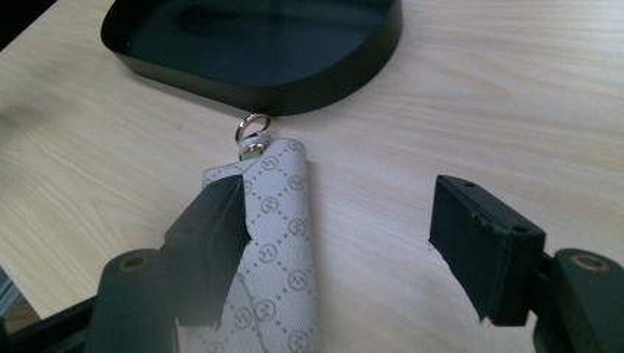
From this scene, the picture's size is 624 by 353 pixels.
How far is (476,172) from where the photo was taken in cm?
16.0

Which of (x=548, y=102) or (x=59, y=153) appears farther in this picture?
(x=59, y=153)

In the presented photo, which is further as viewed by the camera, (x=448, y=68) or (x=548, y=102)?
(x=448, y=68)

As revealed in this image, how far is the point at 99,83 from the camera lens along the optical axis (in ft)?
1.032

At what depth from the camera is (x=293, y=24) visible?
258 millimetres

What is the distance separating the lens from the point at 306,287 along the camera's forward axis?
0.455ft

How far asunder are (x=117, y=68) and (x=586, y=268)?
0.378 metres

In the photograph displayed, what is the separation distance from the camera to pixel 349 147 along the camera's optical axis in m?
0.190

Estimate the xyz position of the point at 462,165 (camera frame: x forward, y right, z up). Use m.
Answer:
(0.164, 0.078, 0.006)

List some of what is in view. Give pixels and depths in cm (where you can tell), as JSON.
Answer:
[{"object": "ring", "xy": [252, 128]}, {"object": "pouch", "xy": [275, 249], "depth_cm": 14.4}]

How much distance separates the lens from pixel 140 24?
34.0cm

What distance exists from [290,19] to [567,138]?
0.688 ft

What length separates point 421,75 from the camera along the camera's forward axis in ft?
0.650

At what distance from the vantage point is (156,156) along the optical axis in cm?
23.7

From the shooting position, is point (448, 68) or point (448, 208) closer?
point (448, 208)

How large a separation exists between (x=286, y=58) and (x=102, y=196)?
171 mm

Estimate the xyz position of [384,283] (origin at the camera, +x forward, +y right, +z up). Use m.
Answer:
(0.149, 0.035, -0.049)

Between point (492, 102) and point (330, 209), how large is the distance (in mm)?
107
